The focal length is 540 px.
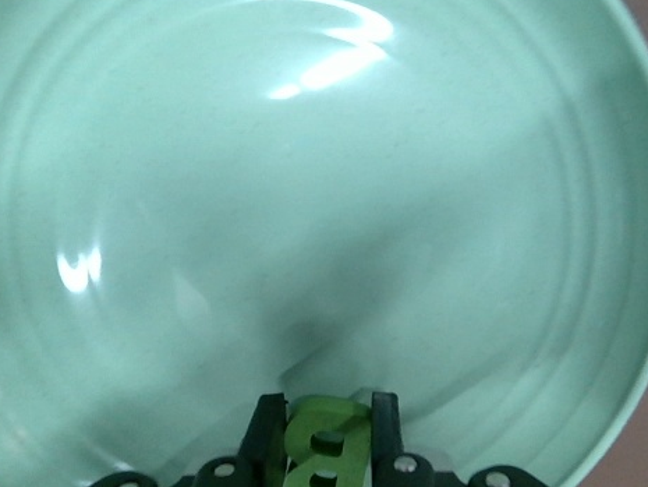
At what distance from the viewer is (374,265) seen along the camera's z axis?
0.155 m

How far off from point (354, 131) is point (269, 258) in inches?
1.69

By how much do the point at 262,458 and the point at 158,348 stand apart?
5.1cm

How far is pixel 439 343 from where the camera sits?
16.0 cm

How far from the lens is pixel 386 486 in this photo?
111 mm

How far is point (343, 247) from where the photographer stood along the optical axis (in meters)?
0.154

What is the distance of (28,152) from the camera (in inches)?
5.77

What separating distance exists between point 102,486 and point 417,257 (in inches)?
3.70

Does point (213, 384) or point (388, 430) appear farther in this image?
point (213, 384)

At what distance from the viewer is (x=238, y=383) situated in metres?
0.163

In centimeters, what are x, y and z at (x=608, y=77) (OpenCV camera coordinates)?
(7.1, -4.1, 12.8)

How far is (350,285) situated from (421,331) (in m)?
0.026

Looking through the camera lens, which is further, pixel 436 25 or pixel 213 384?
pixel 213 384

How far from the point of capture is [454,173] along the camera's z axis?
0.149 metres

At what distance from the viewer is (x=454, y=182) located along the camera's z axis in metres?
0.149

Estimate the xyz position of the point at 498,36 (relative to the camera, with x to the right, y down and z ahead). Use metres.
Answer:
(0.046, -0.055, 0.138)

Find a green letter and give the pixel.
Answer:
[328, 452]

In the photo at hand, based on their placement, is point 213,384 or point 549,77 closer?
point 549,77
